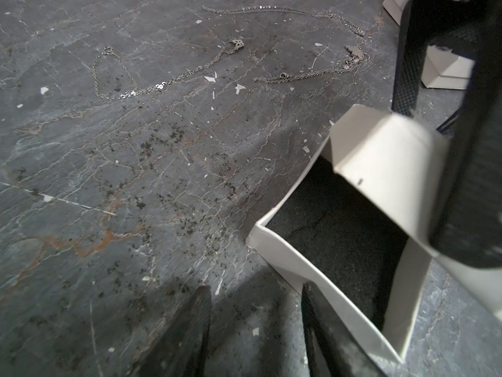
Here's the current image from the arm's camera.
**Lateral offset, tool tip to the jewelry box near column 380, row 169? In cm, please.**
Right by 3.8cm.

